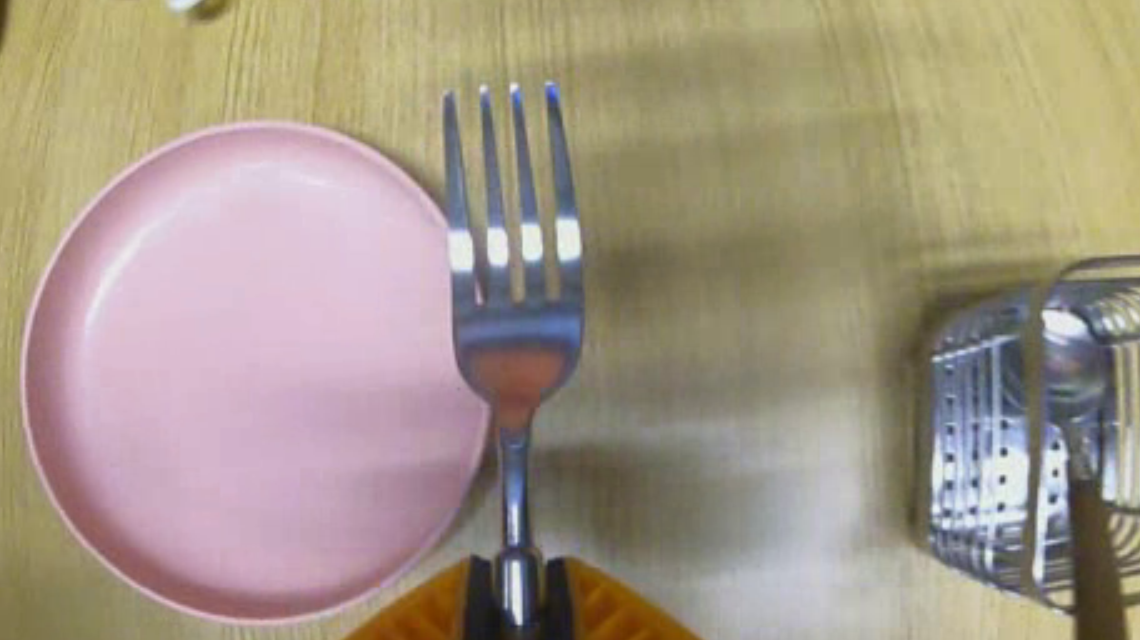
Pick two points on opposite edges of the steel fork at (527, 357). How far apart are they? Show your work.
Physical span ≈ 2.2 cm
Edges: (457, 363), (579, 354)
Span in pixels = √((579 - 457)² + (363 - 354)²) = 122 px
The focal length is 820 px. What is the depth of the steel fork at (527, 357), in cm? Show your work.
Depth = focal length · physical span / span in pixels = 820 · 2.2 / 122 = 14.8 cm
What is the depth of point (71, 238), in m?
0.303
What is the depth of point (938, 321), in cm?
26.0
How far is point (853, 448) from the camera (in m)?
0.254
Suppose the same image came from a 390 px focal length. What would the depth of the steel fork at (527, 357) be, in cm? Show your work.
Depth = focal length · physical span / span in pixels = 390 · 2.2 / 122 = 7.0 cm
